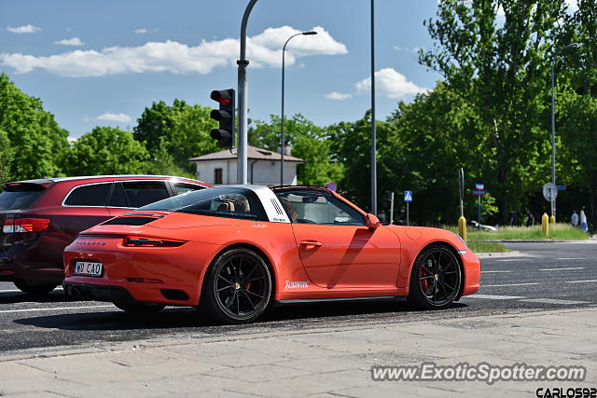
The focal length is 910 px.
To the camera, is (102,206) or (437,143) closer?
(102,206)

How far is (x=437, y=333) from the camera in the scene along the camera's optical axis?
768cm

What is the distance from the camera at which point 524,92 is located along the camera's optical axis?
58.8 m

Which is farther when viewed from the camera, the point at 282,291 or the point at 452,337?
the point at 282,291

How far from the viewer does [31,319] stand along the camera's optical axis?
29.5ft

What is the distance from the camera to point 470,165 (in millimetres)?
62906

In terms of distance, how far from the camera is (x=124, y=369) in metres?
5.89

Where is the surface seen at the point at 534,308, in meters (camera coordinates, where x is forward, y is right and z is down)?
(10.30, 2.69, 1.24)

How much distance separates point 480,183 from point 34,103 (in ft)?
128

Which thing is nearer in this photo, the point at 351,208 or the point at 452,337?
the point at 452,337

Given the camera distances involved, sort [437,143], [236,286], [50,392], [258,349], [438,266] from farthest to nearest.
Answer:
[437,143] → [438,266] → [236,286] → [258,349] → [50,392]

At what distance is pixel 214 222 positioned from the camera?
8.59 meters

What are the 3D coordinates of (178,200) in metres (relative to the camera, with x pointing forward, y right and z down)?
(9.08, -1.20, 0.02)

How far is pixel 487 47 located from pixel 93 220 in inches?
2026

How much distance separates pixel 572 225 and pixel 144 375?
4859cm

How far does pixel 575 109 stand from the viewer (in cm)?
5697

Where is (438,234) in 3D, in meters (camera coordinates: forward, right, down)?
(10.04, 1.55, 0.39)

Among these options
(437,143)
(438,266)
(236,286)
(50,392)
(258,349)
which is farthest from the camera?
(437,143)

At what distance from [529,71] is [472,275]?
50953 millimetres

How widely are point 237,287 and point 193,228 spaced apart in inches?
27.3

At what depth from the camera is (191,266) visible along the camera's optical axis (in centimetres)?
820

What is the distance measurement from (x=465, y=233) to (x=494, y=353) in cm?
2440

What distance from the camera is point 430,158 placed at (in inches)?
2921
